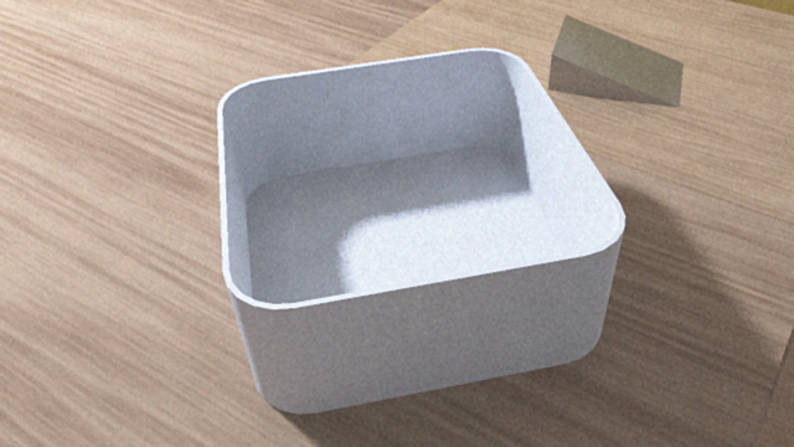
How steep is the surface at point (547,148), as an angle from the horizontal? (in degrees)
90°

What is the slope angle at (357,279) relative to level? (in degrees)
0°

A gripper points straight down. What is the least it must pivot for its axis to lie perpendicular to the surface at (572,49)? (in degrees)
18°

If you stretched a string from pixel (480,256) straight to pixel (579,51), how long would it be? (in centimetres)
21.2cm

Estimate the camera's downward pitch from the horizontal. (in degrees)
42°

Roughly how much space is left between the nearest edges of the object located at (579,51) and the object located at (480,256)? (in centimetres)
8.7cm

